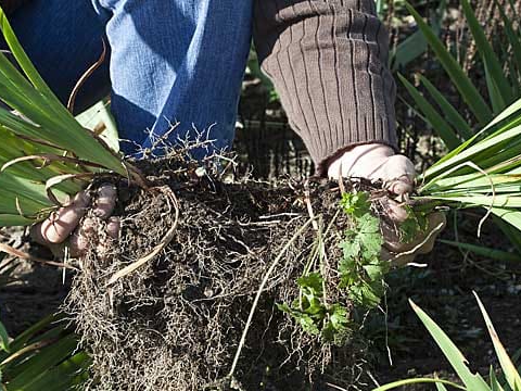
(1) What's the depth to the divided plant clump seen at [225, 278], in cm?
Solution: 164.3
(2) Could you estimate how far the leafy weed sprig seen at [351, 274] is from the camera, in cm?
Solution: 160.5
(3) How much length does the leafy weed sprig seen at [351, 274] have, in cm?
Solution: 16.6
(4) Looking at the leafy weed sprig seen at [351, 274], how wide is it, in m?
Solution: 0.089
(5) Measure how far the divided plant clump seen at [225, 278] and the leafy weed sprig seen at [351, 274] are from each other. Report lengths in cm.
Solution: 14.4
